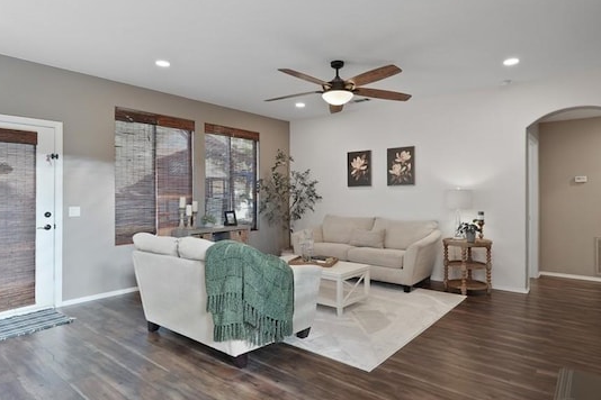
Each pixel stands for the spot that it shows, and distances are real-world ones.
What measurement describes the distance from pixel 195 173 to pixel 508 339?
4.66 meters

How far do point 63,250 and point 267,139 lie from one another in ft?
12.5

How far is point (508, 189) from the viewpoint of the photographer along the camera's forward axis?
513 centimetres

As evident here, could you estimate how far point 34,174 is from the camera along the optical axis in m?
4.40

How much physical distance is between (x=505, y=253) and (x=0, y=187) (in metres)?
6.16

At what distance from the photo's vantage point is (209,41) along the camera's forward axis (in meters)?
3.72

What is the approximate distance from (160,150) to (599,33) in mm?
5340

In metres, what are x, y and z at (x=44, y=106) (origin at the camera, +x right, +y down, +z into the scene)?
(-2.94, -1.08, 4.46)

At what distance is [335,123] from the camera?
6.97 metres

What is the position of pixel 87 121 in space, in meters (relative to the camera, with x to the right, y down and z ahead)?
(-2.65, -0.98, 4.81)

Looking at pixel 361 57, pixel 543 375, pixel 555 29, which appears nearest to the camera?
pixel 543 375

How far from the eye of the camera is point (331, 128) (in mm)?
7041

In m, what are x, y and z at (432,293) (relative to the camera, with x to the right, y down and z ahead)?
(1.75, 1.24, 4.98)

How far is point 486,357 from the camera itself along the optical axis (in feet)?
10.0

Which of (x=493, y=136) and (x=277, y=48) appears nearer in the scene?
(x=277, y=48)

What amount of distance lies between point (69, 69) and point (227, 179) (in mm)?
2748

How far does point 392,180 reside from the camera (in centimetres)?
625

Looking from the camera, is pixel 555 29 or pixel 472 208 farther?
pixel 472 208

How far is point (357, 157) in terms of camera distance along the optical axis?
6.66 metres

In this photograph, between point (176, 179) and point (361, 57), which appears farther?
point (176, 179)

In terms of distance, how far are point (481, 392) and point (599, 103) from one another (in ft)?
12.7

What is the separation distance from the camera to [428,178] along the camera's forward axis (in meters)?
5.88

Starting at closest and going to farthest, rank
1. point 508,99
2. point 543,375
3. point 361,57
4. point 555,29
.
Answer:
point 543,375 < point 555,29 < point 361,57 < point 508,99
